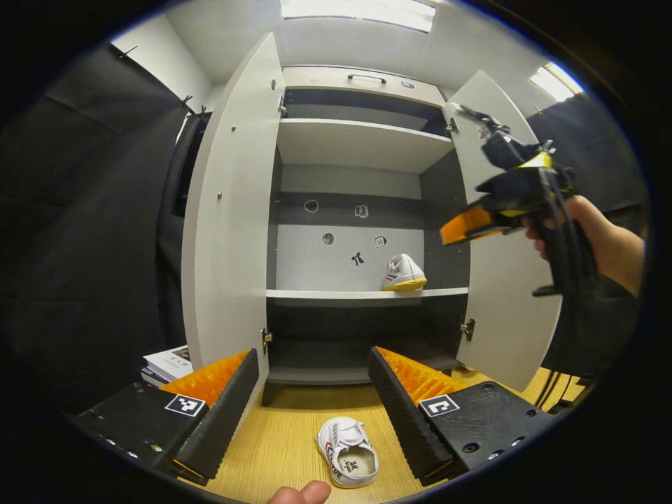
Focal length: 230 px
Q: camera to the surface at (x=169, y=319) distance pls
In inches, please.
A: 27.0
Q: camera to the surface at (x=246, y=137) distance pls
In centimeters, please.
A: 24.7
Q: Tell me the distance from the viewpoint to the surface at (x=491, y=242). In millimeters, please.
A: 370
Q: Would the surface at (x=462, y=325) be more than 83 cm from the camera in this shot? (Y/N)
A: N.
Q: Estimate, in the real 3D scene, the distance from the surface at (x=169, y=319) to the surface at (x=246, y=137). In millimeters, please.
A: 863
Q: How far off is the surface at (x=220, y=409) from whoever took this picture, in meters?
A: 0.065
